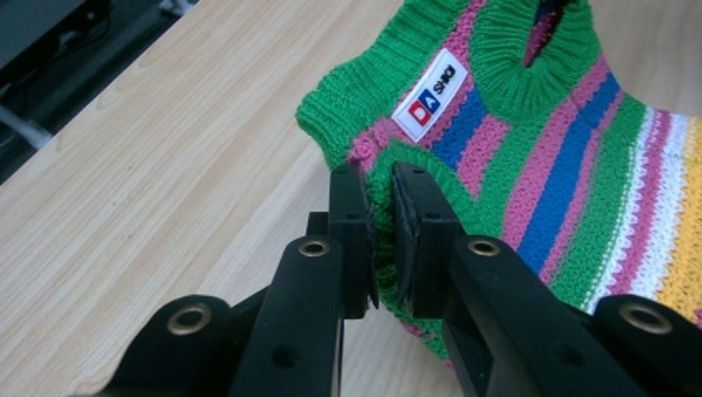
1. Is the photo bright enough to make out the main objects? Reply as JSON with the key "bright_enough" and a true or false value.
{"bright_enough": true}
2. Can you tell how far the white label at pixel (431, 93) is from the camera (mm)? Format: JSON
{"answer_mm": 131}
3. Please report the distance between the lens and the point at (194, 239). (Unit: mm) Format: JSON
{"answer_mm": 200}
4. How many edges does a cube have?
12 edges
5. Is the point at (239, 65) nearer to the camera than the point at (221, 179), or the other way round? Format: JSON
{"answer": "point at (221, 179)"}
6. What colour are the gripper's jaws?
Black
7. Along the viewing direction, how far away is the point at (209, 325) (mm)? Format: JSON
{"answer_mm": 57}
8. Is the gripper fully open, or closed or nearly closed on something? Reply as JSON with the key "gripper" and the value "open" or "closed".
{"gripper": "closed"}
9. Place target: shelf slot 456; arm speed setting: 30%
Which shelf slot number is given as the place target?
456
